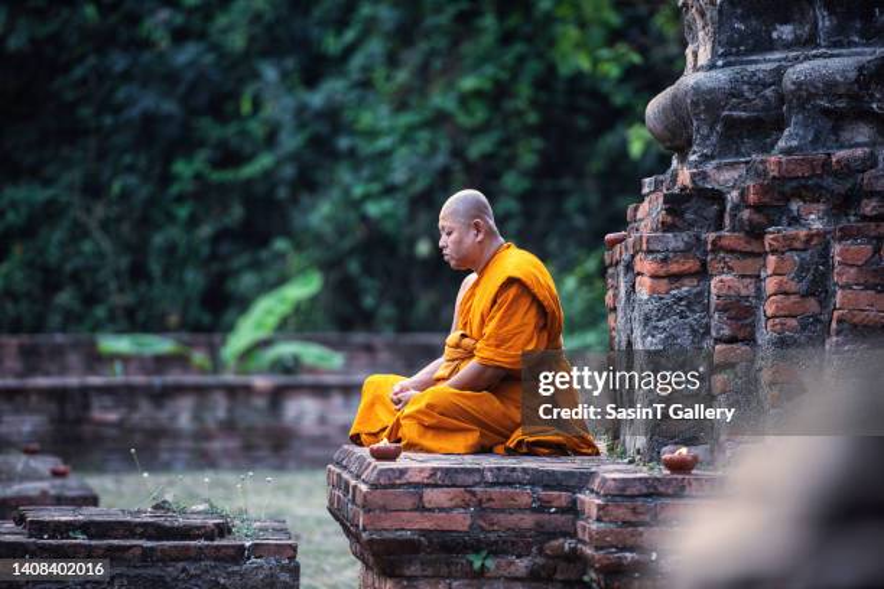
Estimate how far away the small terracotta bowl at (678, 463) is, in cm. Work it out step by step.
Endpoints: (661, 462), (698, 463)
Actual size ~ 10.9 cm
Size in the image = sqrt((698 - 661)**2 + (463 - 462)**2) = 37 px
Focal length ~ 2760 px
Distance = focal length * actual size / size in the image = 2760 * 10.9 / 37 = 813.1 cm
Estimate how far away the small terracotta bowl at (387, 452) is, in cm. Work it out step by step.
Endpoints: (368, 451), (402, 451)
Actual size ~ 10.7 cm
Size in the image = 402 - 368 = 34 px
Distance = focal length * actual size / size in the image = 2760 * 10.7 / 34 = 868.6 cm
